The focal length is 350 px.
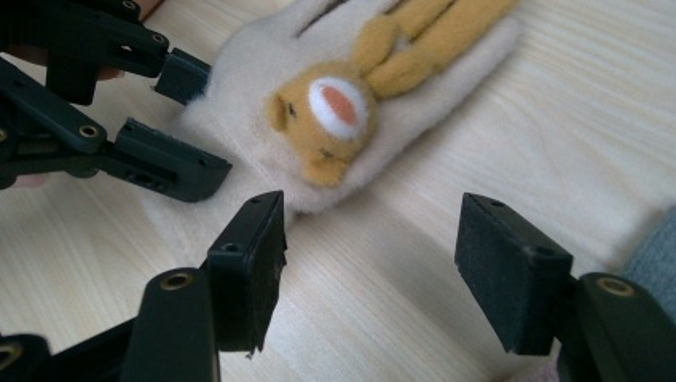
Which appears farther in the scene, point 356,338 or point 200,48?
point 200,48

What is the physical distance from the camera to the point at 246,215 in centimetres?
8.3

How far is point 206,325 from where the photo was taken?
53 mm

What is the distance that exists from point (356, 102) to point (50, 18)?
0.128 m

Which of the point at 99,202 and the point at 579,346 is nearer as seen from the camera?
the point at 579,346

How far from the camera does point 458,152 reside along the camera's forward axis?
0.157 m

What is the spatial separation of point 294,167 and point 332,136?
2.7cm

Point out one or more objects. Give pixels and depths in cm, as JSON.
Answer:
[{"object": "bunny", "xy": [326, 120], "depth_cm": 12.4}]

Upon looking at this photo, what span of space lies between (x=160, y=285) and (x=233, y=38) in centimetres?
13.4

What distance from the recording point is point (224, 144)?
158 millimetres

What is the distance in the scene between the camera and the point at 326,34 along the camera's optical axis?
15.5 cm

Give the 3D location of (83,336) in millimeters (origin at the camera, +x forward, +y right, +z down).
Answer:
(175, -129, 74)

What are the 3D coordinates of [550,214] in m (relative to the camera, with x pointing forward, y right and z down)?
(0.139, 0.086, 0.009)

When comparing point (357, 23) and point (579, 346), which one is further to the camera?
point (357, 23)

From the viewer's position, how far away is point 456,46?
0.153 metres

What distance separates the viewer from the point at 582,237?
5.26 inches

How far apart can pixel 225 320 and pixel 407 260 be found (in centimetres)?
9.5

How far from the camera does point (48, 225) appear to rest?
206 millimetres
